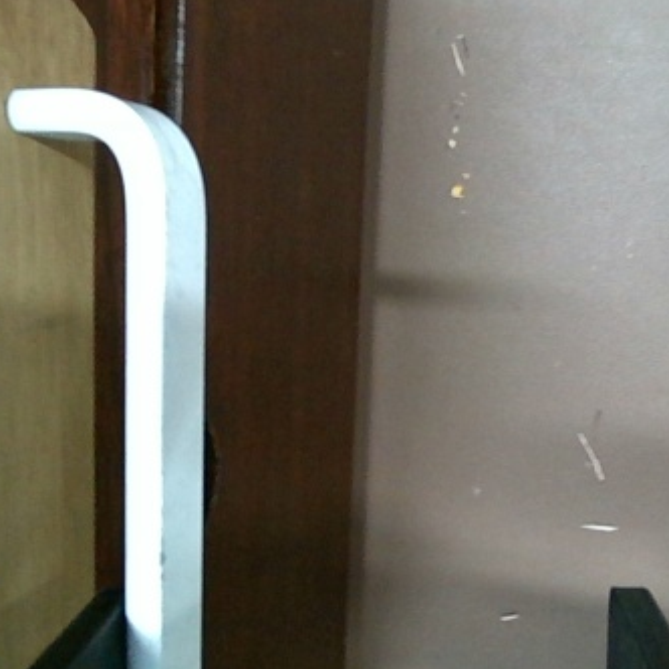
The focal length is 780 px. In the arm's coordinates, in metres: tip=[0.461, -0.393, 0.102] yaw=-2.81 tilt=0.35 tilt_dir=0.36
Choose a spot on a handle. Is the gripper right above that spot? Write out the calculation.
Handle: pixel (156, 160)
Going straight down, the gripper lands at: (511, 461)
Gap right in the image ≈ -0.022 m
Gap up in the image ≈ 0.091 m
Image right, in the arm's axes = (cos(yaw), sin(yaw)) = (cos(-2.81), sin(-2.81)) = (-0.946, -0.326)
Image up, in the arm's axes = (-sin(yaw), cos(yaw)) = (0.326, -0.946)
Move = gap right × image right + gap up × image up = -0.022 × (-0.946, -0.326) + 0.091 × (0.326, -0.946) = (0.050, -0.079) m
New position = tip + move = (0.461, -0.393) + (0.050, -0.079) = (0.511, -0.472) m
Distance to move = √(0.050² + (-0.079)²) = 0.093 m
Lined up (within 0.02 m)? 0.093 ≥ 0.02, so no
